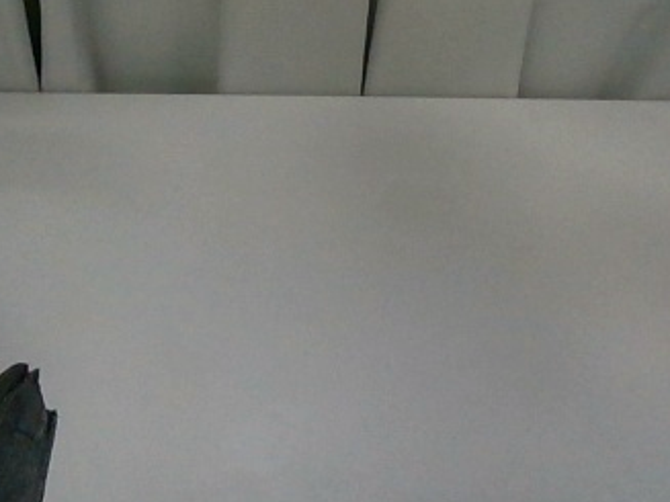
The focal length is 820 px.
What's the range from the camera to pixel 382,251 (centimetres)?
43.9 centimetres
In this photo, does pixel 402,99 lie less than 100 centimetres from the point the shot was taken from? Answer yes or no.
yes
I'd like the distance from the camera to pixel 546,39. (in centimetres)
55.3 centimetres
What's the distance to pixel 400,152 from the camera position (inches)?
20.4 inches
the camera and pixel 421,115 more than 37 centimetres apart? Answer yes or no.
yes
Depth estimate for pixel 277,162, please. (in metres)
0.503 metres
